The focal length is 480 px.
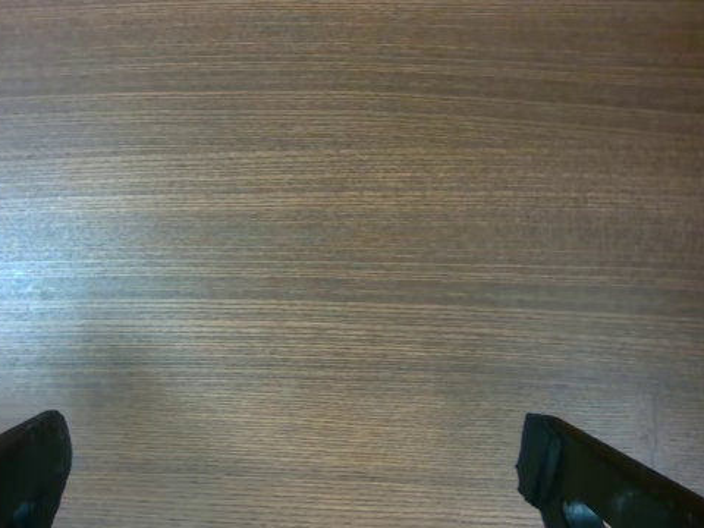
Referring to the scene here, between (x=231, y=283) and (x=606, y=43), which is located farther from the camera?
(x=606, y=43)

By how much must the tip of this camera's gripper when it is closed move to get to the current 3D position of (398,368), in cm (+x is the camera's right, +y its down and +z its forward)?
(3.6, 2.5, 18.3)

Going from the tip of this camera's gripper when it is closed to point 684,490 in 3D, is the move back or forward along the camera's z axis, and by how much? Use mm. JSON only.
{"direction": "back", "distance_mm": 24}

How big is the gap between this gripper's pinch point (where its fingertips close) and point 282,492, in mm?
196

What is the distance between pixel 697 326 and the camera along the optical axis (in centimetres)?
28.8

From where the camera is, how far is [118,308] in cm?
27.5

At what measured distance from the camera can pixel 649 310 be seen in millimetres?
288

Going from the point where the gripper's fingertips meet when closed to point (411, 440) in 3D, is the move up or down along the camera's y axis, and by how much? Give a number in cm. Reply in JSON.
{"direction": "down", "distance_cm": 6.5}

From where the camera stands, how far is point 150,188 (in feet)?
0.941

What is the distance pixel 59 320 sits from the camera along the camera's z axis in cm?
27.2

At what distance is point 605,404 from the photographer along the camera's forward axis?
27.9cm

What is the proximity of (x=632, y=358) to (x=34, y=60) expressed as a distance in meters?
0.416

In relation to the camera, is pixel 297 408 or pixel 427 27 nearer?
pixel 297 408

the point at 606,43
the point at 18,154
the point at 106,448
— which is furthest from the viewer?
the point at 606,43

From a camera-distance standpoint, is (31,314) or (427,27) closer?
(31,314)

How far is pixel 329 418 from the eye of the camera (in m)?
0.271

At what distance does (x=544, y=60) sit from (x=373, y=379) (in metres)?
0.223

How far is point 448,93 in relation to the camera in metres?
0.303

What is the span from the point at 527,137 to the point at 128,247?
0.832 ft

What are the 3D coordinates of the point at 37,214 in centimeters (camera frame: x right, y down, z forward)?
(-20.0, -3.1, 28.1)

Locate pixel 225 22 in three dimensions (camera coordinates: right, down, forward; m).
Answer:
(-0.084, -0.159, 0.305)

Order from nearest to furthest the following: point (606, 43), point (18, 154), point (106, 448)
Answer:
point (106, 448)
point (18, 154)
point (606, 43)

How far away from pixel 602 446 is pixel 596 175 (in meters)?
0.254

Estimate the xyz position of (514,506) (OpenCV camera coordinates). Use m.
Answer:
(0.087, 0.133, 0.269)

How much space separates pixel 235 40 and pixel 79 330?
20.9 cm

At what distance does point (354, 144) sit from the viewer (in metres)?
0.296

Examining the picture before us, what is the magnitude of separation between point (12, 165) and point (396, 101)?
0.823 feet
